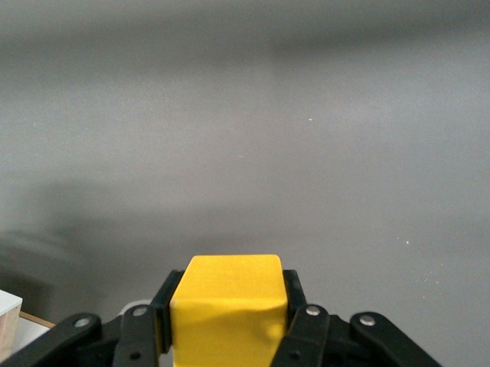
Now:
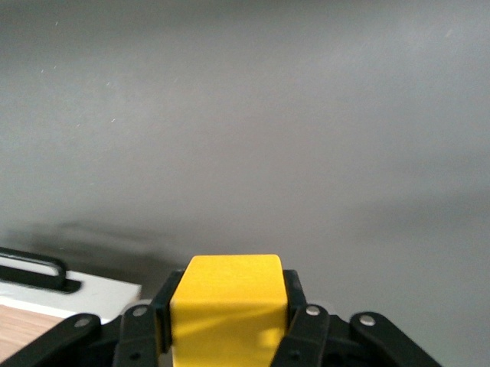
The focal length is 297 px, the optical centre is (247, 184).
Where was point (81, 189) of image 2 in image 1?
[8, 208]
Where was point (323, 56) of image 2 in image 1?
[203, 126]
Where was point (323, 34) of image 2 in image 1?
[204, 108]
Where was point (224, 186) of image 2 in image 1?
[119, 223]
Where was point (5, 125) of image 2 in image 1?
out of view
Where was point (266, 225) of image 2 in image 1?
[151, 261]
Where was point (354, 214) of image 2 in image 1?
hidden
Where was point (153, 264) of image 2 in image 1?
[60, 277]
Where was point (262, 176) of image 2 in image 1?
[150, 219]
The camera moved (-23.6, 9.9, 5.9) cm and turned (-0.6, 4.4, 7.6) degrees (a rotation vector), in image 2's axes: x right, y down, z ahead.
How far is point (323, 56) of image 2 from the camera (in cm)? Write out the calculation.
In image 1: (203, 126)
Lens distortion: small
Corrected for the turn = (203, 126) rotated by (0.6, -4.4, -7.6) degrees = (172, 130)
Shift in x = 172 - 323 = -151 px
Pixels from centre = 172 - 247 = -75 px
Depth = (focal length * move right - pixels from centre * move ahead) / shift = (297 * (-23.6) - (-75) * 5.9) / (-151) = (-7009.2 - (-442.5)) / (-151) = -6566.7 / (-151) = 43.5 cm
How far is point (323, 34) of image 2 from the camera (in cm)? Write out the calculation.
In image 1: (204, 108)
Lens distortion: small
Corrected for the turn = (204, 108) rotated by (0.6, -4.4, -7.6) degrees = (170, 111)
Shift in x = 170 - 323 = -153 px
Pixels from centre = 170 - 247 = -77 px
Depth = (focal length * move right - pixels from centre * move ahead) / shift = (297 * (-23.6) - (-77) * 5.9) / (-153) = (-7009.2 - (-454.3)) / (-153) = -6554.9 / (-153) = 42.8 cm
